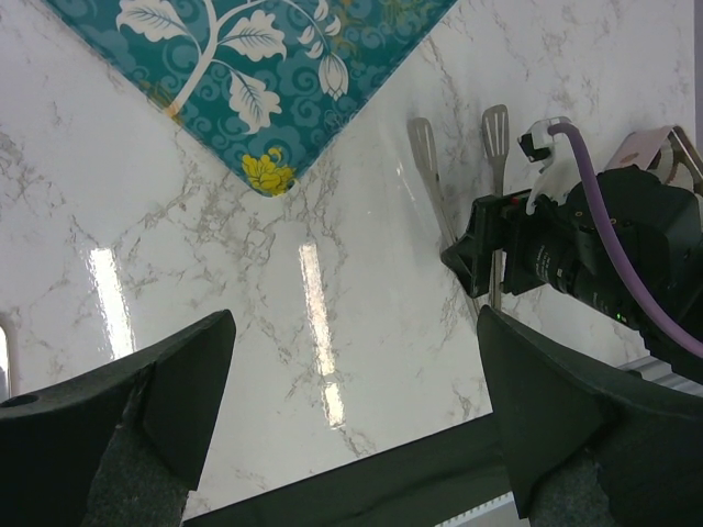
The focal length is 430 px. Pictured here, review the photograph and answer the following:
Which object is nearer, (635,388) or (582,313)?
(635,388)

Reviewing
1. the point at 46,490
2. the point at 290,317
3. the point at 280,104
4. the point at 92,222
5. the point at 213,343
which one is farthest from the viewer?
the point at 290,317

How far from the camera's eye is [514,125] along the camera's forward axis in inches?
19.98

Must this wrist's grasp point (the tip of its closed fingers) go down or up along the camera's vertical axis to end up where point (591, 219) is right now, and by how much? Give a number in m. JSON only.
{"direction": "up", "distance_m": 0.048}

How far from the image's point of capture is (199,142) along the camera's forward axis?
0.38 meters

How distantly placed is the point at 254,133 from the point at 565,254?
11.46 inches

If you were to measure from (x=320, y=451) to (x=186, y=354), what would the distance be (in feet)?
1.27

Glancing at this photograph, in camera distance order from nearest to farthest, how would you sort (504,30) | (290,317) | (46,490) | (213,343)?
1. (46,490)
2. (213,343)
3. (290,317)
4. (504,30)

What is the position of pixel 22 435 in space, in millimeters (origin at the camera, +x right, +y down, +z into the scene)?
(-45, 23, 57)

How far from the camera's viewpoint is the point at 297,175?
40.9 cm

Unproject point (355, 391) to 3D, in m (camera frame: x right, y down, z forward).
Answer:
(-0.002, 0.136, 0.463)

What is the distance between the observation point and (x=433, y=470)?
19.92 inches

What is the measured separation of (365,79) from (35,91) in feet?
0.93

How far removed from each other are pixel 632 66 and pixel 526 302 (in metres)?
0.35

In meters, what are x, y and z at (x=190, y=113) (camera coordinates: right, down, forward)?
(-0.147, -0.134, 0.376)

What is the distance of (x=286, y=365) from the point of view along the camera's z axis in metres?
0.43

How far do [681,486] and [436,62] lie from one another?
478 millimetres

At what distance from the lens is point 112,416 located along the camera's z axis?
76mm

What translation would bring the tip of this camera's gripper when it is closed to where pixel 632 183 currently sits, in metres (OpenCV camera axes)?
(0.176, -0.070, 0.121)

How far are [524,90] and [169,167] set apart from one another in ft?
1.33

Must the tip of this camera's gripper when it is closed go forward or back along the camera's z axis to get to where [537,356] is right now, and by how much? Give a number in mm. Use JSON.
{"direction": "back", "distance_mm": 53}

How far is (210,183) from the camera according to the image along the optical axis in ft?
1.28

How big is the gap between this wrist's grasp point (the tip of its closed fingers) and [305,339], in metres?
0.30

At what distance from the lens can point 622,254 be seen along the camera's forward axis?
10.20 inches

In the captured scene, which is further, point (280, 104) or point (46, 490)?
point (280, 104)

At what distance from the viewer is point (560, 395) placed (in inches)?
3.37

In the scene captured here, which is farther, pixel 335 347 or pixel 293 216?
pixel 335 347
